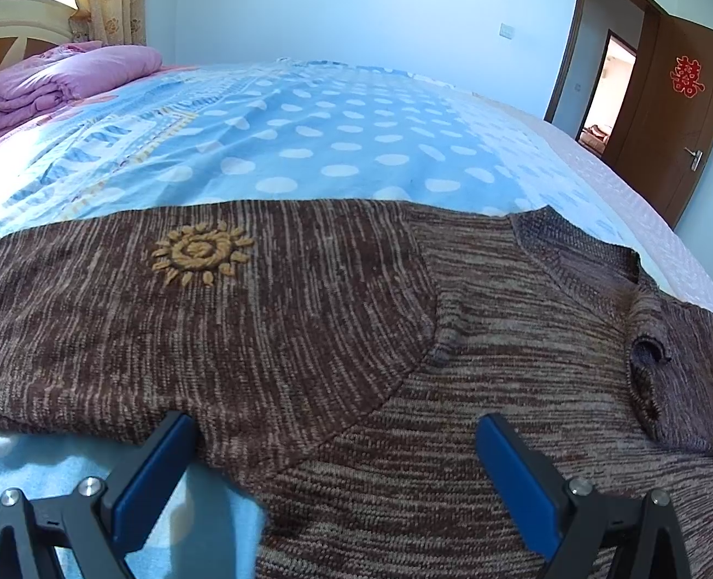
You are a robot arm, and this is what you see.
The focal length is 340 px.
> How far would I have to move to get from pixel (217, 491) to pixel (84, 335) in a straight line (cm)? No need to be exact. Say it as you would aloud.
Nine centimetres.
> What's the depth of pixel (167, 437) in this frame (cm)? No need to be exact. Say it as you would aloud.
Eight centimetres.
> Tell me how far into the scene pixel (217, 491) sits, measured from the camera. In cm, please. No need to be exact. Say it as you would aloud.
Nine centimetres.
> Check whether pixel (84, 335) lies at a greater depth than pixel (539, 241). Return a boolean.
False
